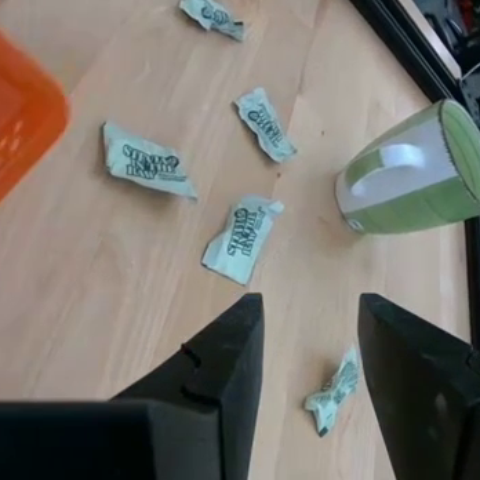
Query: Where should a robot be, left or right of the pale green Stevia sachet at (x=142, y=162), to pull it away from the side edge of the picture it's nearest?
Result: Right.
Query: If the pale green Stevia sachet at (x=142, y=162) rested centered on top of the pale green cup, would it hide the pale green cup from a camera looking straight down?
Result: No.
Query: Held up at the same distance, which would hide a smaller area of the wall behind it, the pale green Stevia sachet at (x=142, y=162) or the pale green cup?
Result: The pale green Stevia sachet.
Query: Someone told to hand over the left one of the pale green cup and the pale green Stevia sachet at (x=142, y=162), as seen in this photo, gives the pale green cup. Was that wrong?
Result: Yes.
